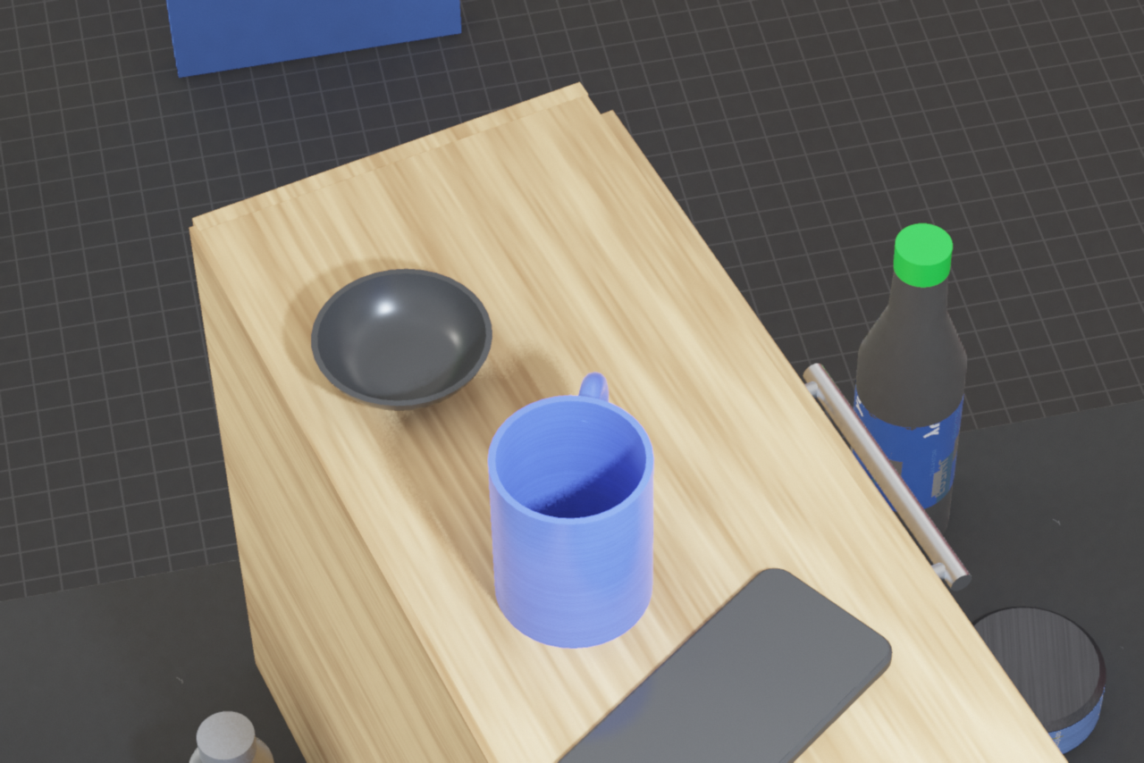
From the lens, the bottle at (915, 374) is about 1.8m away.
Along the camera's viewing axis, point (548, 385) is 1.5m out.
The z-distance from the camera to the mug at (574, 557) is 1.4m.
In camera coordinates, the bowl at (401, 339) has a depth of 1.5m.
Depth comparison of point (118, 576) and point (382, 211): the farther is point (118, 576).
